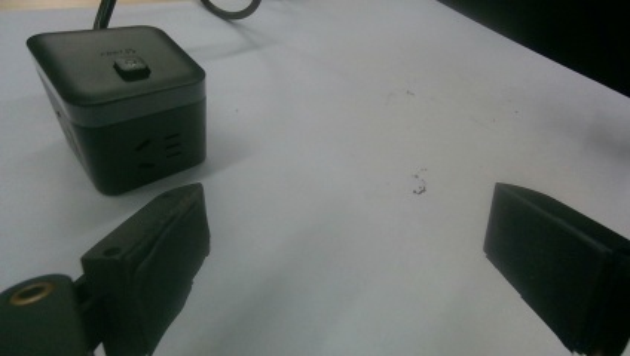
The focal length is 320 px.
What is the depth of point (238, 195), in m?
0.182
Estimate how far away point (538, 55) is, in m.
0.487
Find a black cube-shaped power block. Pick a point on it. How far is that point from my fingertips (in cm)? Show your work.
Where the fingertips would meet: at (342, 199), depth ≈ 11.4 cm
Black cube-shaped power block: at (124, 80), depth ≈ 13.7 cm
Ahead = object depth - fingertip depth = 13.7 - 11.4 = 2.3 cm
Right of the fingertips ≈ -9.1 cm
Down from the fingertips ≈ -4.9 cm
Total distance = √(ahead² + right² + down²) = √(2.3² + (-9.1)² + (-4.9)²) = 10.6 cm
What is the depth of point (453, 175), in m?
0.242
